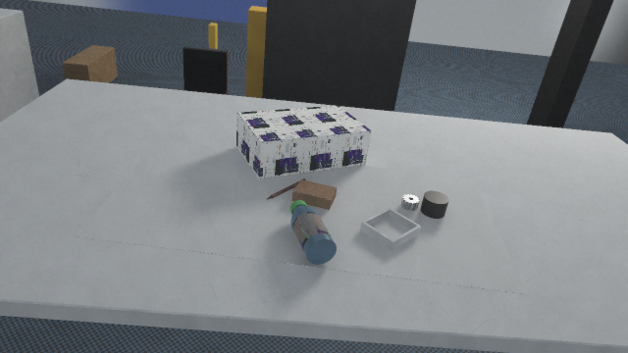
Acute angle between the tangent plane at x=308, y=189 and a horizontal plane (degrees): 2
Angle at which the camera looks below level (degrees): 29
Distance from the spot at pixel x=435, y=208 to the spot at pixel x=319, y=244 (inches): 11
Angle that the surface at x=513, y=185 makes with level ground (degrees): 0
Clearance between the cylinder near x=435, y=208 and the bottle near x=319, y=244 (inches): 9
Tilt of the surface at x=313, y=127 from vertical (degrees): 90
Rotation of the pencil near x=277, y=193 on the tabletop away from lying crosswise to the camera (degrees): 51
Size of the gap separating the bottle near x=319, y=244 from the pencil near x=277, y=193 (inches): 3
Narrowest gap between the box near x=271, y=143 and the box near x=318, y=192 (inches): 2
